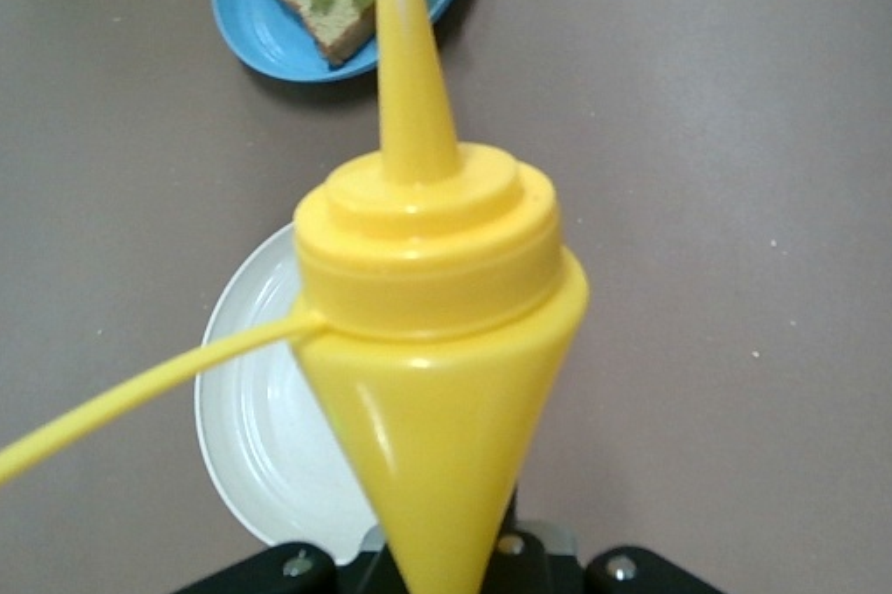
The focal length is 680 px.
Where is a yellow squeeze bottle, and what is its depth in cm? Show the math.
Pixel: (445, 285)
Edge pixels: (301, 273), (562, 358)
Size in the image = √((562 − 301)² + (358 − 273)²) = 274 px
Real size ≈ 3.8 cm
Distance from the camera = focal length × real size ÷ size in the image = 680 × 3.8 ÷ 274 = 9.4 cm
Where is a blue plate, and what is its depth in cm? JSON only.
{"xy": [266, 35], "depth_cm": 45.7}
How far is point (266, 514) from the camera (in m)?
0.374
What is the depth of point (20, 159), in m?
0.513
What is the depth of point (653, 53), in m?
0.387
